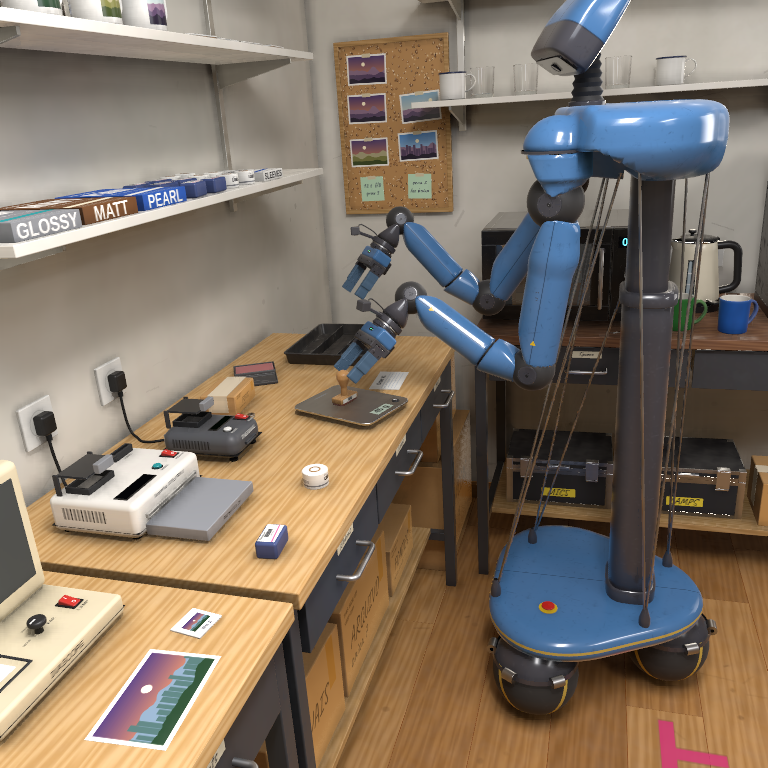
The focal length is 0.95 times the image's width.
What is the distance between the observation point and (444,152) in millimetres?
2563

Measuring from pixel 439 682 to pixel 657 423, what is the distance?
94.3 cm

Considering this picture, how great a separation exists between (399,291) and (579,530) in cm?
103.5

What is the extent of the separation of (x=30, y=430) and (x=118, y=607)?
0.502 metres

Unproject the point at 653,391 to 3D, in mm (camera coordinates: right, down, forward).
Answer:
(622, 17, 1702)

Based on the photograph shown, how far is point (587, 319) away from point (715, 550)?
39.67 inches

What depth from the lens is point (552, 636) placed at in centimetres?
180.8

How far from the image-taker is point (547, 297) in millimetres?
1514

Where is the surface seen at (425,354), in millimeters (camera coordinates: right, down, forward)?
(115, -82, 2050)

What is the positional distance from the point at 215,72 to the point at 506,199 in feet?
3.569

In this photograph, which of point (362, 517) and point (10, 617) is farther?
point (362, 517)

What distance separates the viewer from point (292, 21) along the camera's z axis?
8.013 ft

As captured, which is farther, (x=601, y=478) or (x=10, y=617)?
(x=601, y=478)

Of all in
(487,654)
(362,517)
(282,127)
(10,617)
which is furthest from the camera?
(282,127)

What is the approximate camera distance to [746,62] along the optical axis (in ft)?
7.351

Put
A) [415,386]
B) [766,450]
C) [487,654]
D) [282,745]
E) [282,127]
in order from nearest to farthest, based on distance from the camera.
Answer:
[282,745]
[415,386]
[487,654]
[282,127]
[766,450]

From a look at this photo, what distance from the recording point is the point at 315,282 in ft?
8.964

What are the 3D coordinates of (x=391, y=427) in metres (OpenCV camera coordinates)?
(0.016, 0.094, 1.592)

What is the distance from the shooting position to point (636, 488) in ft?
5.890

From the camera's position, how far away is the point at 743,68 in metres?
2.248

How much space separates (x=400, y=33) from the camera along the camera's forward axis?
8.132ft

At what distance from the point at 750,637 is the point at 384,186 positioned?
1.872 m
